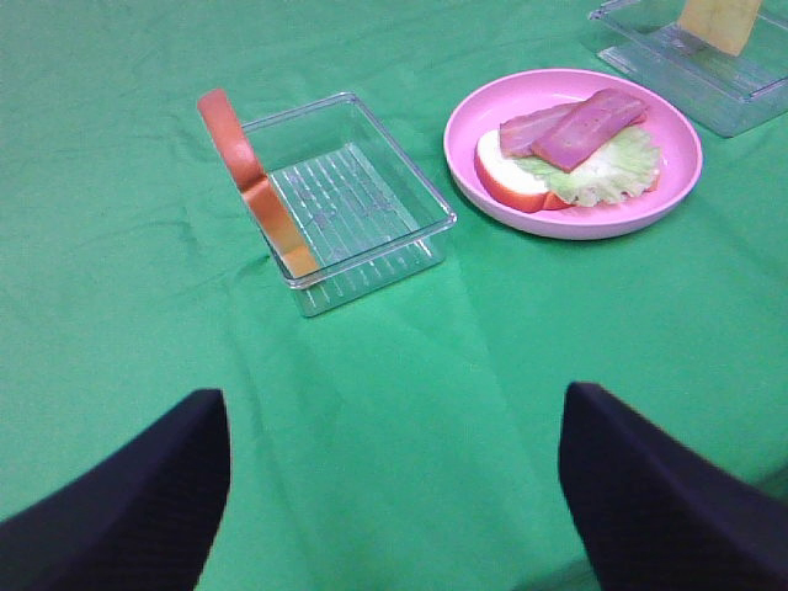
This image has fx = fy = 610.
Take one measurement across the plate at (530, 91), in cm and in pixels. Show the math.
Physical size: about 20.7 cm
Opposite edges: (445, 154), (701, 154)
Size in the image = 701 - 445 = 256 px
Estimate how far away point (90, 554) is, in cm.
6.8
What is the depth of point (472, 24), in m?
0.718
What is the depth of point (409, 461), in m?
0.370
